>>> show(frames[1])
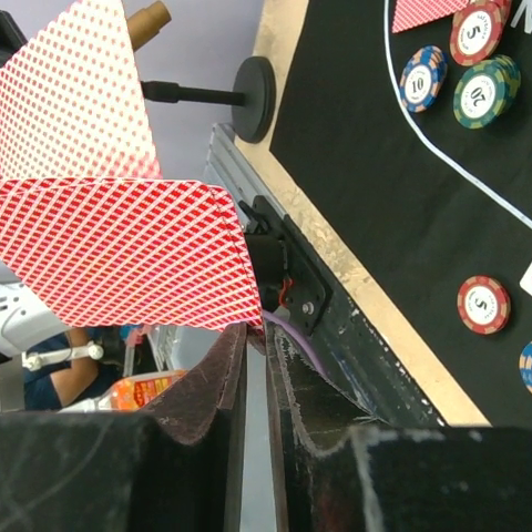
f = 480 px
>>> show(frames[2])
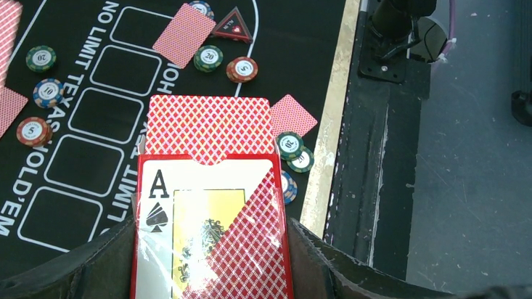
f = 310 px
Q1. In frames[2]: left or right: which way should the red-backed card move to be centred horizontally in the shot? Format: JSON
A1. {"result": "right"}

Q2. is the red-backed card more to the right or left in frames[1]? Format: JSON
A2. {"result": "left"}

